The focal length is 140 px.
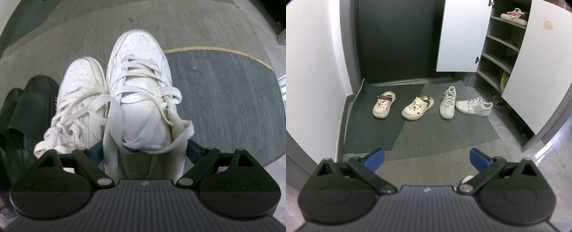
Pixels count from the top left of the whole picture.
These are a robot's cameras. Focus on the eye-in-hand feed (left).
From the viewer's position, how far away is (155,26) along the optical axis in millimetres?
256

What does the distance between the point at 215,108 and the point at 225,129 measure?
0.136 feet

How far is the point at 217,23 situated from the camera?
0.24m

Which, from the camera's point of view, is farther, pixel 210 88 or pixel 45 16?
pixel 45 16

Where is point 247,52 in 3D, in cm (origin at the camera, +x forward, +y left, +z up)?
(22.3, -23.8, 14.3)

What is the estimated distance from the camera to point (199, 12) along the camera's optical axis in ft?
0.82

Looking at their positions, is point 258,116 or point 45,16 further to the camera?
point 45,16

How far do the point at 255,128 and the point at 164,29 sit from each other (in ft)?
0.91

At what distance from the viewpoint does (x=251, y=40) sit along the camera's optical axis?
225 mm

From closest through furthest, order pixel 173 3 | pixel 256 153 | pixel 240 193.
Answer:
pixel 240 193 → pixel 256 153 → pixel 173 3

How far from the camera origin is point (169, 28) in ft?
0.82

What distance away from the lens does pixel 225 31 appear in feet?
0.77

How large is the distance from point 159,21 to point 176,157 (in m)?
0.29

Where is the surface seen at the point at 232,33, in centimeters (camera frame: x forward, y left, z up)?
(23.3, -21.4, 19.5)

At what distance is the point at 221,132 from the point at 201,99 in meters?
0.07

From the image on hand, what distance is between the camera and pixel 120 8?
28.0cm

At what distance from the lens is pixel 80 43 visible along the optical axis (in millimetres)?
275

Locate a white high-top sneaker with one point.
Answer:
(137, 71)
